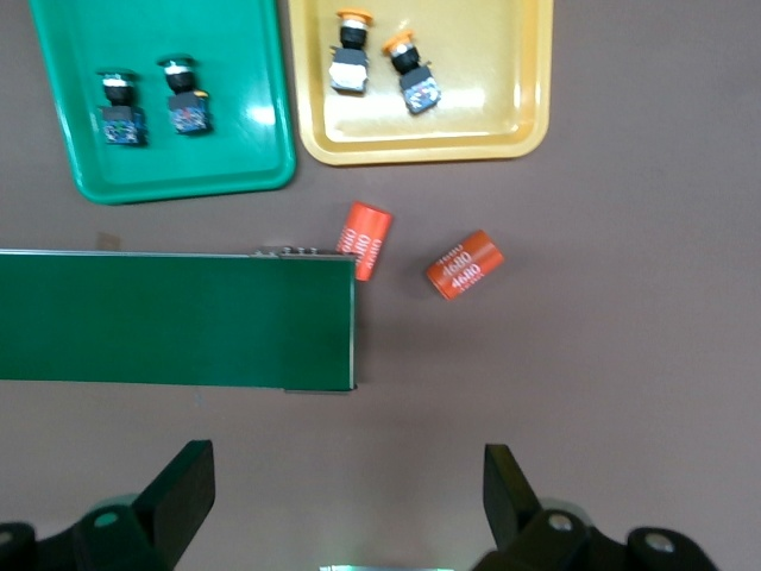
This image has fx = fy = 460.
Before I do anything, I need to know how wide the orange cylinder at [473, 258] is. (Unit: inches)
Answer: 1.8 inches.
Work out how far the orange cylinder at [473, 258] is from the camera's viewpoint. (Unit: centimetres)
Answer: 51.8 centimetres.
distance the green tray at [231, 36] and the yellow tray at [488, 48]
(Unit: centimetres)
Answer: 27.9 centimetres.
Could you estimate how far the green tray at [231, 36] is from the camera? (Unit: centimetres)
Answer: 49.7 centimetres.
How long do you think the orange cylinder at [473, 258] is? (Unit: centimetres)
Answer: 8.1 centimetres.
